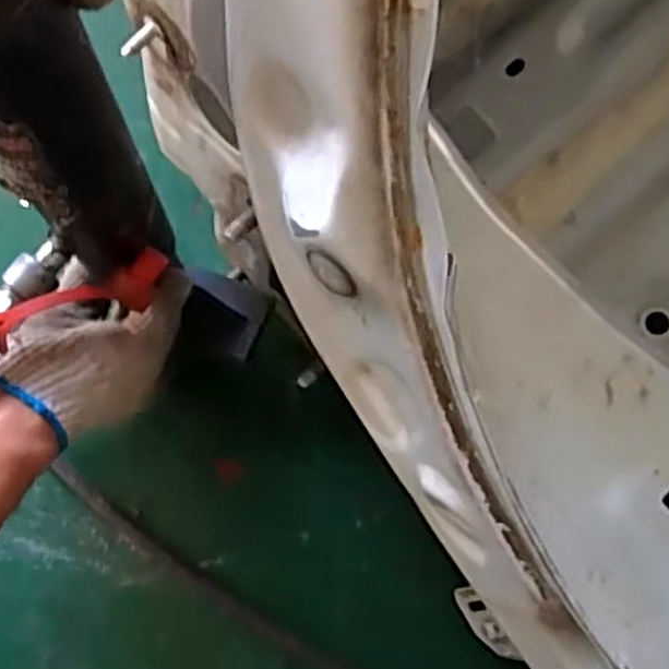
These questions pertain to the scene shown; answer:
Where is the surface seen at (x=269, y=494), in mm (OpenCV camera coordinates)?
(-46, 109, 541)

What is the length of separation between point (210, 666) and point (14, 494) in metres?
0.195

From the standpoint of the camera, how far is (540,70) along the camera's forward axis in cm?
48.8

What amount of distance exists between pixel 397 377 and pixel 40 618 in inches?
13.73

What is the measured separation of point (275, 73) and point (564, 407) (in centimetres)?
12.1

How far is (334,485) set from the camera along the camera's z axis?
559mm

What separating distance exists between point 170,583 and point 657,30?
1.383ft

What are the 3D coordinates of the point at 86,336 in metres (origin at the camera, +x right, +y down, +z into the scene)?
(-0.131, 0.001, 0.414)

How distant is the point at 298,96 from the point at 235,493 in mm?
360

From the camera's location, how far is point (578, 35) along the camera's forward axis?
1.617 ft

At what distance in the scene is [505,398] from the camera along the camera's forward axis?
23.9 cm

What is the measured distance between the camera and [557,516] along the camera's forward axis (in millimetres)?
239

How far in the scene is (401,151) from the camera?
0.211 metres

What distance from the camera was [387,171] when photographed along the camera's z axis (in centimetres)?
21.3

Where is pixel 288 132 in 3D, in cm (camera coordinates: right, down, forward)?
(-1.4, -5.4, 23.2)

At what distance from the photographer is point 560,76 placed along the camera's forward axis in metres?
0.489

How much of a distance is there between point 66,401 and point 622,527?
0.265 meters

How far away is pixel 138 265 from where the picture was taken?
1.325ft
